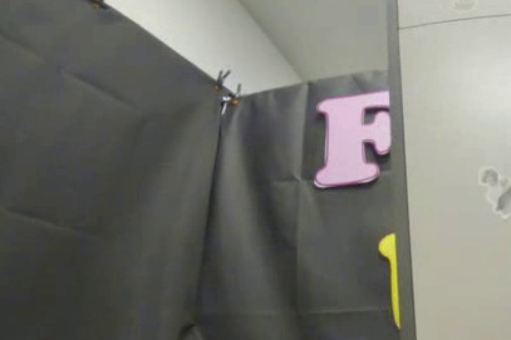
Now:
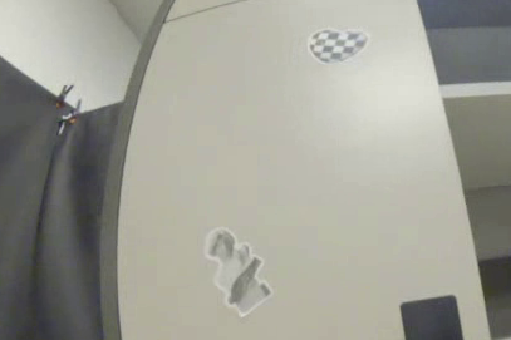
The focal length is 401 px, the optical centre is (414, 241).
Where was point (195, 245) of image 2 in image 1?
[477, 174]
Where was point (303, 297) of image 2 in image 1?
out of view
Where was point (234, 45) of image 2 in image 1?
[470, 54]
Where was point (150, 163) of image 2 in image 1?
[431, 125]
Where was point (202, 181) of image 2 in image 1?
[476, 138]
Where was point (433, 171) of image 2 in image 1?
out of view
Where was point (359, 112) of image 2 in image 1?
out of view
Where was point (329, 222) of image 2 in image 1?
out of view
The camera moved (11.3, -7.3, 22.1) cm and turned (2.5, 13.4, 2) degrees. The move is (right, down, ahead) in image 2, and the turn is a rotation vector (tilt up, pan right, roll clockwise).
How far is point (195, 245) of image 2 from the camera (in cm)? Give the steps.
Match in image 1: (477, 174)
Lens distortion: too large to triangulate
Estimated depth ≈ 24.8 cm
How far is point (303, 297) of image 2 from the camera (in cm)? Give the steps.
Match in image 1: out of view, so can't triangulate
Estimated depth ≈ 24.2 cm
